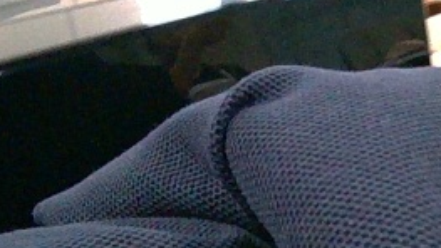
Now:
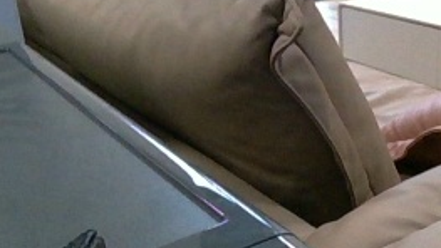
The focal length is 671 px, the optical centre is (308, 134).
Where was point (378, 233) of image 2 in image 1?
hidden
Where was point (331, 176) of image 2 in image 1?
hidden
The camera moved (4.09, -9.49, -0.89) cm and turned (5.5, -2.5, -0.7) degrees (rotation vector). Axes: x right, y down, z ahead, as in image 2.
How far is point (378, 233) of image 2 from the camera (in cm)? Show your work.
Match in image 1: hidden, so can't triangulate
Estimated depth ≈ 57.2 cm
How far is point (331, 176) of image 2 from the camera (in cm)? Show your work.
Match in image 1: hidden, so can't triangulate
Estimated depth ≈ 69.5 cm
